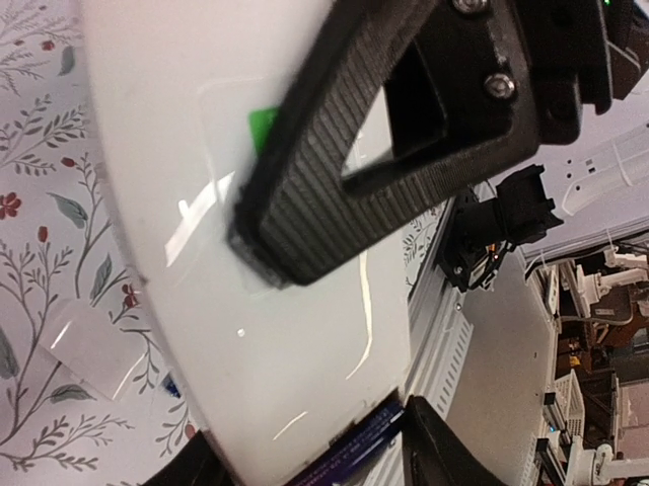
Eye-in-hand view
In this image, the depth of the spot at (42, 404) is roughly 12.9 cm.
The spot at (147, 357) is at a depth of 17.8 cm.
Comparing the spot at (379, 437) and the spot at (545, 455), the more distant object is the spot at (545, 455).
The scene depth at the spot at (323, 342) is 6.2 cm.
The spot at (587, 375) has a depth from the camera of 239.9 cm.
The spot at (362, 279) is at a depth of 6.6 cm.
